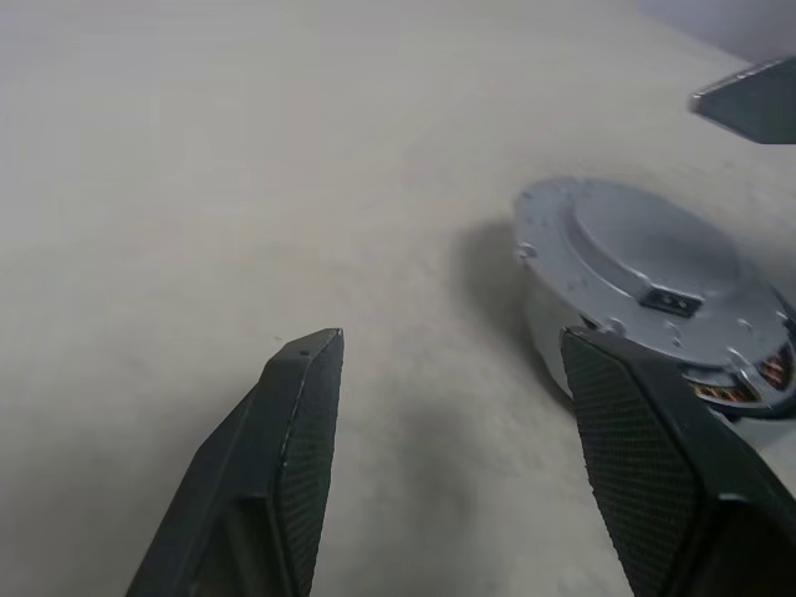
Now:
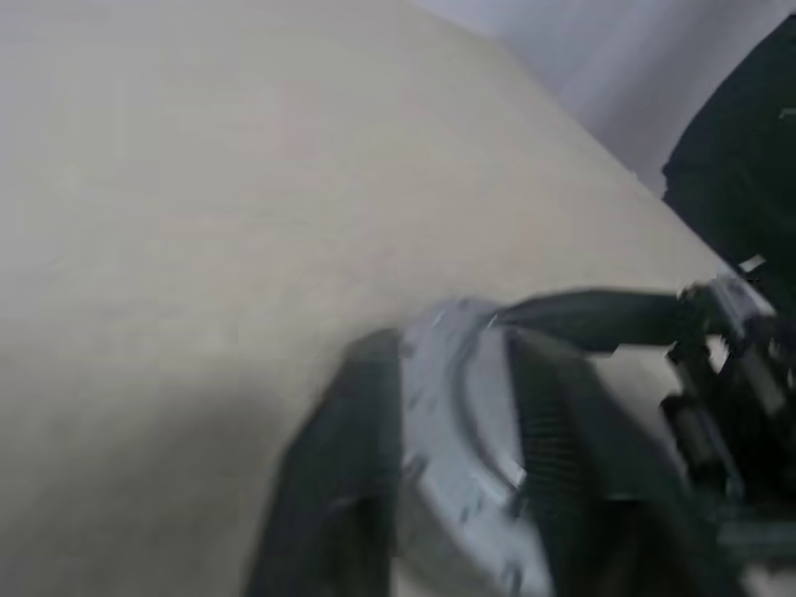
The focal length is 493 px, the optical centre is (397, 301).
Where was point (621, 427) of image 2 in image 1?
on the gripper
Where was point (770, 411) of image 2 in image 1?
out of view
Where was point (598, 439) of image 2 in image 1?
on the gripper
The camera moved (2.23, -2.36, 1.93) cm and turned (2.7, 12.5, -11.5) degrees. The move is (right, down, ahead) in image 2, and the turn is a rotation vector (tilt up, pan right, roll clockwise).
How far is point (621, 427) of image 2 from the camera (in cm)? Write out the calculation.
Match in image 1: it moves with the camera, so can't triangulate
Depth ≈ 7.1 cm
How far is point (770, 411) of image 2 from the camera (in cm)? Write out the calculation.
Match in image 1: out of view, so can't triangulate
Depth ≈ 14.5 cm
